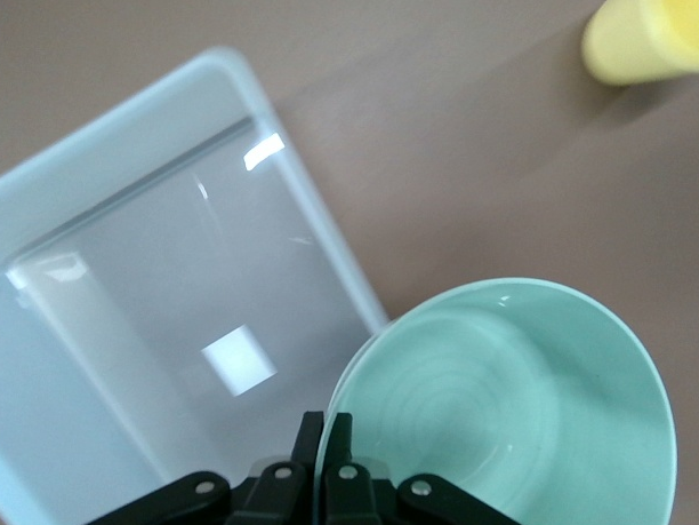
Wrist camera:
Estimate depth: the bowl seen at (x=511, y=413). Approximately 0.184 metres.
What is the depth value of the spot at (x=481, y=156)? 0.312 metres or so.
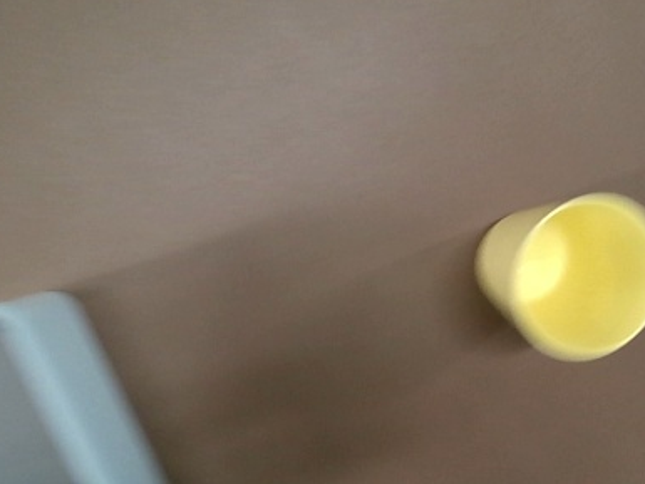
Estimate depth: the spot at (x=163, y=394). Approximately 0.364 metres.
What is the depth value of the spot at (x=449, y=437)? 0.386 metres or so.
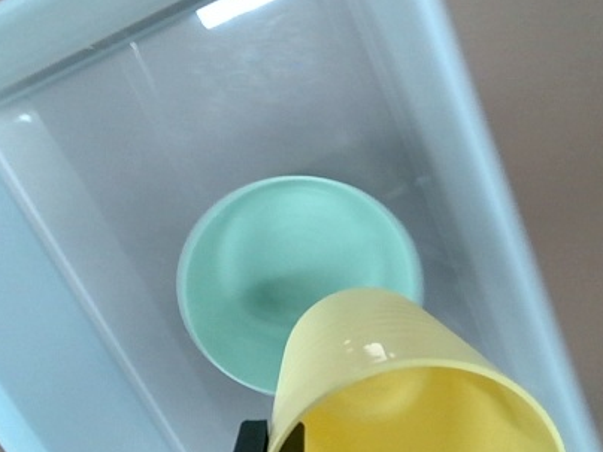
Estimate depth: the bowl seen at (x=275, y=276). Approximately 0.331 metres.
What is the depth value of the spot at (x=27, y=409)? 0.267 metres or so.
